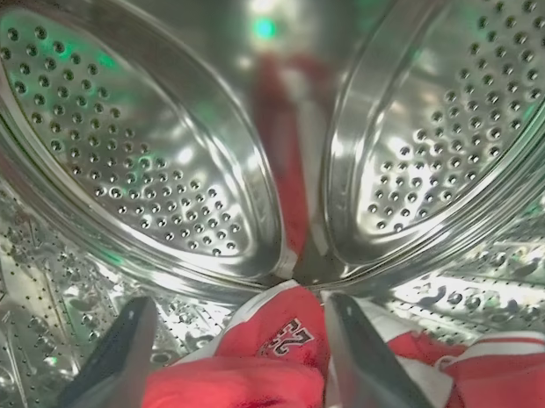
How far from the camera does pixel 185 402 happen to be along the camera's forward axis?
0.129 meters

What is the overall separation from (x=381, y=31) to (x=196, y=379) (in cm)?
29.6

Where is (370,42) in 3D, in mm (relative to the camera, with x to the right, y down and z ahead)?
(72, -119, 347)

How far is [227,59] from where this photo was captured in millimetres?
356

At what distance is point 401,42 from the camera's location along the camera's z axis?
346 mm

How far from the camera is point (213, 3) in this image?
337 millimetres

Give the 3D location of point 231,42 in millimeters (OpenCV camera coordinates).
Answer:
(-33, -123, 351)

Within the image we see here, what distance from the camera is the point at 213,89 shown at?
35.9 centimetres

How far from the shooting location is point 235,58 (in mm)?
355

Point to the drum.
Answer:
(100,133)

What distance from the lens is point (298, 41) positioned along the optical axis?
34.8 centimetres

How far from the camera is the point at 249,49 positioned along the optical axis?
0.351 meters
